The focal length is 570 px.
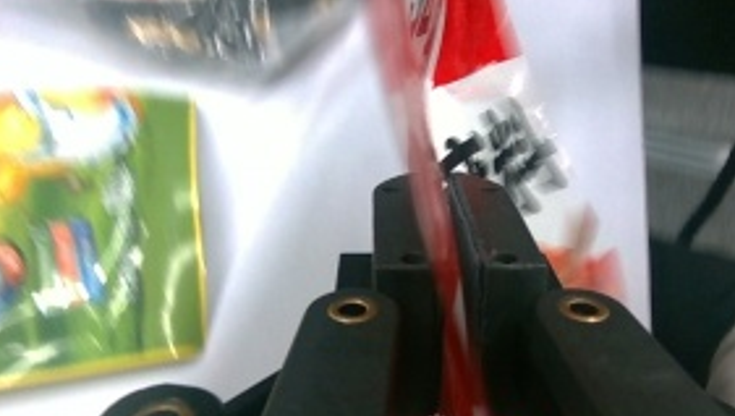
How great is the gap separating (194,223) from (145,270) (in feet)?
0.084

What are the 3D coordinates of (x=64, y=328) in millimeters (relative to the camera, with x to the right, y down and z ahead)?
(-98, 39, 187)

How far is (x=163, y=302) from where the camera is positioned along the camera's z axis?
196mm

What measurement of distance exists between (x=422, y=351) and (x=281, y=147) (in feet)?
0.661

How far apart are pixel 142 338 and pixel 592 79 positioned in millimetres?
272

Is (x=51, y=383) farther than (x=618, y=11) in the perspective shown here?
No

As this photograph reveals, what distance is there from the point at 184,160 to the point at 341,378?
189mm

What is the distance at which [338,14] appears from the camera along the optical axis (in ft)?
1.160

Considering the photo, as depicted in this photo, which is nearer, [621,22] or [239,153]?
[239,153]

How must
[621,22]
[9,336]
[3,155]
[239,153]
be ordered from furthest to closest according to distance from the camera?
[621,22], [239,153], [3,155], [9,336]

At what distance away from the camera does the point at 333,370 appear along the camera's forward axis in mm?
66

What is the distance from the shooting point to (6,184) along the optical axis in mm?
224

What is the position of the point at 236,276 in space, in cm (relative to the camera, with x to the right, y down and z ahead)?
(-5.0, 2.7, 22.1)

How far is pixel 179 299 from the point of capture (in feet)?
0.649

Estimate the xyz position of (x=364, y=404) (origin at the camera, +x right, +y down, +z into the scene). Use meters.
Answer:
(0.000, 0.021, 0.060)

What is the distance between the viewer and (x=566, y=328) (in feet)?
0.237

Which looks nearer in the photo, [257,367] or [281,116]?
[257,367]

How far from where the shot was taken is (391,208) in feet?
0.356

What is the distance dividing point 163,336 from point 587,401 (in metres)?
0.161

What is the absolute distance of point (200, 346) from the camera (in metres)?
0.195

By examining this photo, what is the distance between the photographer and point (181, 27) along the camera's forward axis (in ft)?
1.106

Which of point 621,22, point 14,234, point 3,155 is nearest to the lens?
point 14,234

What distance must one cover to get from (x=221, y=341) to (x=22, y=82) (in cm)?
20.1
